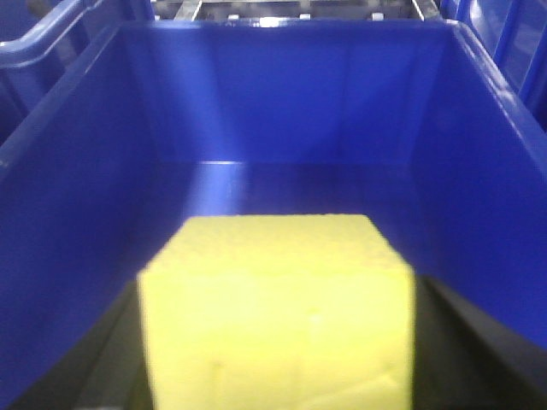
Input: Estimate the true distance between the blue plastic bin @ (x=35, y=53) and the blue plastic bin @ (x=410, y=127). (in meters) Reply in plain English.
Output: Straight line: 0.385 metres.
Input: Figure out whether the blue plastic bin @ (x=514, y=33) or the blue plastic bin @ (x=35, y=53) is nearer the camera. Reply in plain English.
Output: Looks like the blue plastic bin @ (x=35, y=53).
